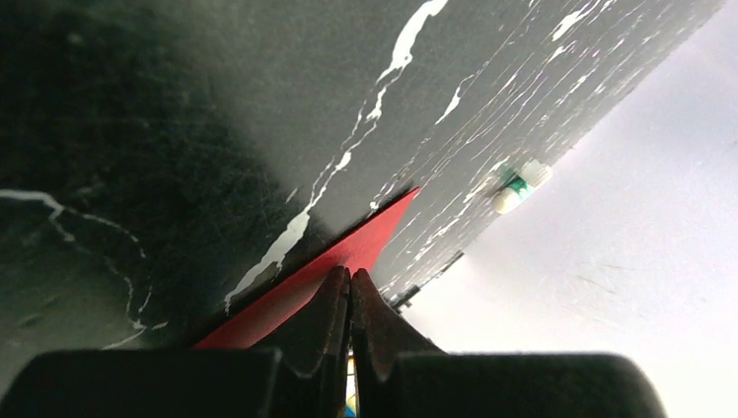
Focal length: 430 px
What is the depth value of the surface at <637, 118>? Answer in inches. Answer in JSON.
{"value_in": 27.0}
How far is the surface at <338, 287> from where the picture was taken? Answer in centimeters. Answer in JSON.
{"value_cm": 11.6}
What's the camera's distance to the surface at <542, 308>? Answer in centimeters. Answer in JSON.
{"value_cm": 82.5}
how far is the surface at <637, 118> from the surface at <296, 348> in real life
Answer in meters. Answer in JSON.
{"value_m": 0.770}
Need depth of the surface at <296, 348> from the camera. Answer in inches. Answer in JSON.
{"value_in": 3.0}
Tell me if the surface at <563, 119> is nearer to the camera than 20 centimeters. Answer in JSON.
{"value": false}
